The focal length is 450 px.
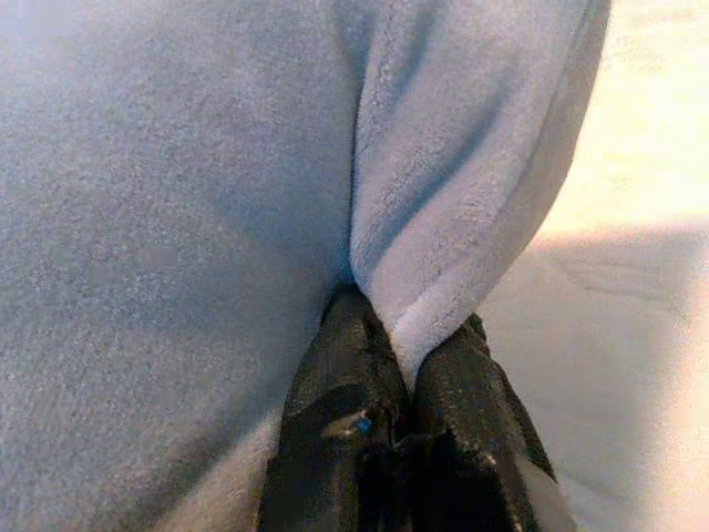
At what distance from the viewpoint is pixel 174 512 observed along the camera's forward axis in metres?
0.066

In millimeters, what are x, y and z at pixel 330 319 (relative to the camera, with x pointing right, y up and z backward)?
(-4, -11, -83)

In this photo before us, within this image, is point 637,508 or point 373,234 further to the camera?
point 637,508

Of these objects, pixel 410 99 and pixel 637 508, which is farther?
pixel 637 508

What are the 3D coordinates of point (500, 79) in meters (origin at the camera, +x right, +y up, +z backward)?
(0.023, 0.029, -0.070)

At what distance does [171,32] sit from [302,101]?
0.024 meters

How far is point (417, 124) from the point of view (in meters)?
0.077

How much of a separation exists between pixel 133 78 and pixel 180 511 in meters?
0.068

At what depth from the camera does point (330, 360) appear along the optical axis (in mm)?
71

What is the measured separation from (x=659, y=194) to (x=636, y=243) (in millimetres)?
51

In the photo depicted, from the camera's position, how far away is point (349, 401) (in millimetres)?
62

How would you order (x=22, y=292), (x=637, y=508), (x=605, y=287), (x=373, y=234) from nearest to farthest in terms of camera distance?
(x=22, y=292), (x=373, y=234), (x=637, y=508), (x=605, y=287)

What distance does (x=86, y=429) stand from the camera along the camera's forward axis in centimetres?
6.2

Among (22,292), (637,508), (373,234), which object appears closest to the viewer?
(22,292)

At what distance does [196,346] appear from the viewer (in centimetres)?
7.2

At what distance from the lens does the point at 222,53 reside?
0.077 metres

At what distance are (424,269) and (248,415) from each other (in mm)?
38

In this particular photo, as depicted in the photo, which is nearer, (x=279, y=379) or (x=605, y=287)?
(x=279, y=379)

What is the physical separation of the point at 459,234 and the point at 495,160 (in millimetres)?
13

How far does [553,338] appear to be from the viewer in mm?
261

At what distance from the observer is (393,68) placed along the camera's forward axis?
0.078m

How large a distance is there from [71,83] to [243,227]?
3.5cm

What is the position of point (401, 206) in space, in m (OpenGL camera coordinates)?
(0.008, 0.010, -0.080)
